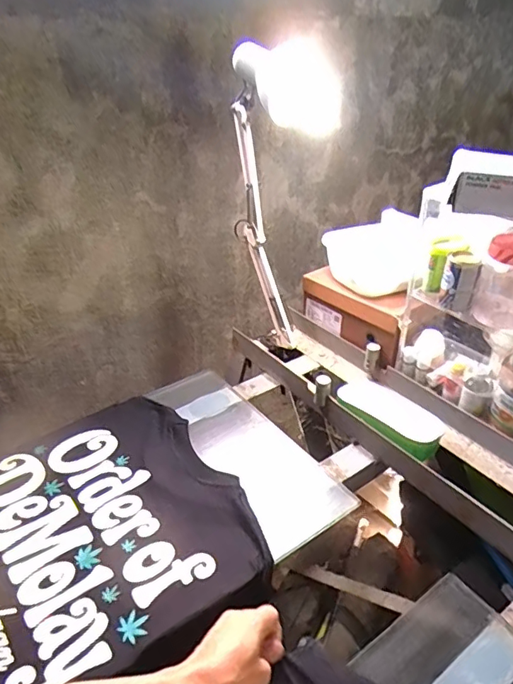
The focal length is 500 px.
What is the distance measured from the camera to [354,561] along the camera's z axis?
135.9 centimetres

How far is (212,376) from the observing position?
3.255 feet

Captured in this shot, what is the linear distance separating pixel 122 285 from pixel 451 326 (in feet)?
2.560

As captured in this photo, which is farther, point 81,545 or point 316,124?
point 316,124

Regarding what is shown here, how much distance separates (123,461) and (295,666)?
1.325 ft

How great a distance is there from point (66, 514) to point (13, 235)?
2.065 feet

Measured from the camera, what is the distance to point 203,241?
1.369m

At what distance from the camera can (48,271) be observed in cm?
114.2

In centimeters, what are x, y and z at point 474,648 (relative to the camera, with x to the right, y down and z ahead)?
(24.0, 33.7, 55.1)

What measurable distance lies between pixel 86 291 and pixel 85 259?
0.078 meters

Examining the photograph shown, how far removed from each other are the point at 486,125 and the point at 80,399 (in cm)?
186.8

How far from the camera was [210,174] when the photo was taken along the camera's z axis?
1321mm

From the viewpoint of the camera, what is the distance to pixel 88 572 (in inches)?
24.89

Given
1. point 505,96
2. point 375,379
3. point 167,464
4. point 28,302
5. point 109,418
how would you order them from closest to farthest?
point 167,464 < point 109,418 < point 375,379 < point 28,302 < point 505,96

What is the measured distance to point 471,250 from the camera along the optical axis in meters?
0.802

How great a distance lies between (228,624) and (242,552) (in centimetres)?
13.8

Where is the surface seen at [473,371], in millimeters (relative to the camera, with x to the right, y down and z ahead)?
(370, 50, 854)

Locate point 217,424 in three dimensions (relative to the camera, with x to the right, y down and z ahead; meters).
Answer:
(-0.068, 0.144, 0.873)

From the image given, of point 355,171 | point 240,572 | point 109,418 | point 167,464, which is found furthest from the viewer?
point 355,171

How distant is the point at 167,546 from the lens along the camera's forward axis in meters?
0.657

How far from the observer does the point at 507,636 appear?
0.559 m

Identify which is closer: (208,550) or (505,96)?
(208,550)

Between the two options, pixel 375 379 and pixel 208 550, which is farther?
pixel 375 379
